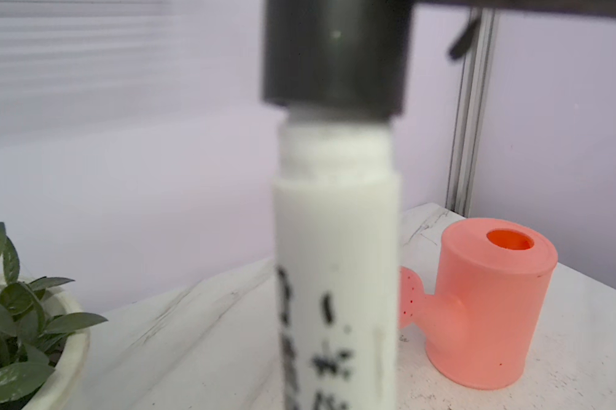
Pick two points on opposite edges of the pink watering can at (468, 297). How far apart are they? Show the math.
Real size ≈ 14.2 cm
Opposite edges: (445, 375), (493, 218)
Size in pixels = √((493 − 445)² + (375 − 218)²) = 164 px
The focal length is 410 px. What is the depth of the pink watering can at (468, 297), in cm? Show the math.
Depth = focal length × real size / size in pixels = 410 × 14.2 / 164 = 35.5 cm
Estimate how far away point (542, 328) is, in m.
0.45
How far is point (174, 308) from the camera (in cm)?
46.2
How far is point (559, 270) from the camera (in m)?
0.55
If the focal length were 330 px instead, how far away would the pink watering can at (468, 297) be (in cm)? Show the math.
Depth = focal length × real size / size in pixels = 330 × 14.2 / 164 = 28.6 cm
